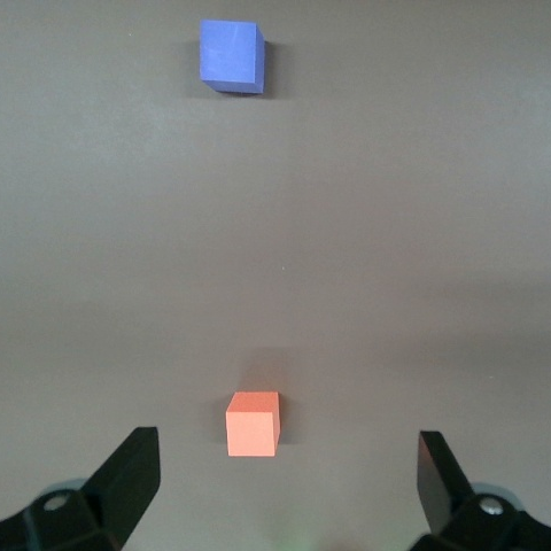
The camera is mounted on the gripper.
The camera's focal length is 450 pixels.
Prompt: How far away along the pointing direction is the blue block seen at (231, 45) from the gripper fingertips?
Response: about 33.7 centimeters

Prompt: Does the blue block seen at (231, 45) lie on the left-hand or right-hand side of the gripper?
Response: left

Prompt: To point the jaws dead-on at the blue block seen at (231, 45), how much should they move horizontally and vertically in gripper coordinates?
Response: 8.2 centimeters to the left; 26.8 centimeters up

